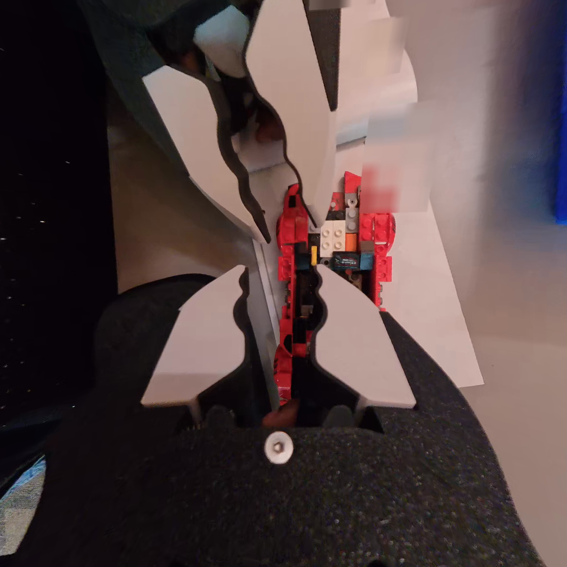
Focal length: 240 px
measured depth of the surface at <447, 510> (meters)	0.041
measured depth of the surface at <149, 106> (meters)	0.107
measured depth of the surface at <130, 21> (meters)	0.089
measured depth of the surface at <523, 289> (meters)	0.152
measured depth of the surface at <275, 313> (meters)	0.177
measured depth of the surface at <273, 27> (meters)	0.088
